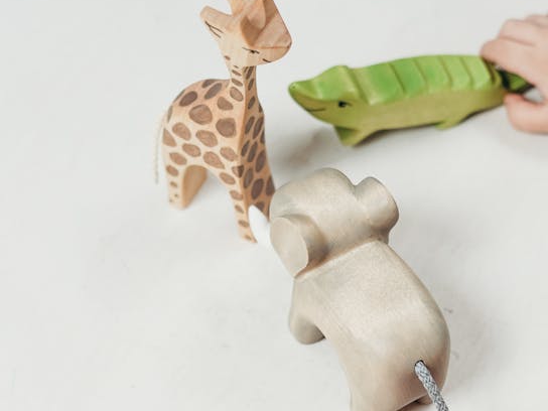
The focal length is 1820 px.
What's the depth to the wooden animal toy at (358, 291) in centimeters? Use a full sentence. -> The estimated depth of the wooden animal toy at (358, 291) from the camera is 84.3 centimetres.
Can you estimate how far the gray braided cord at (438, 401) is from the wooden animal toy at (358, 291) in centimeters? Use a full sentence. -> The real-world distance between the wooden animal toy at (358, 291) and the gray braided cord at (438, 401) is approximately 6.4 centimetres.
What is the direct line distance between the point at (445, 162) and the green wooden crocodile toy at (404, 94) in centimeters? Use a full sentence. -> Measured point to point, the point at (445, 162) and the green wooden crocodile toy at (404, 94) are 4.5 centimetres apart.
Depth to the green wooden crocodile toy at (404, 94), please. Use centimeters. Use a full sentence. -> The distance between the lens and the green wooden crocodile toy at (404, 94) is 95.2 centimetres.
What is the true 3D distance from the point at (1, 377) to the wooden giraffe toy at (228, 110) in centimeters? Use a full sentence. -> Measured point to point, the point at (1, 377) and the wooden giraffe toy at (228, 110) are 17.1 centimetres apart.
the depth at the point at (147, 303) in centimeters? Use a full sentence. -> Measured from the camera, the point at (147, 303) is 91.6 centimetres away.
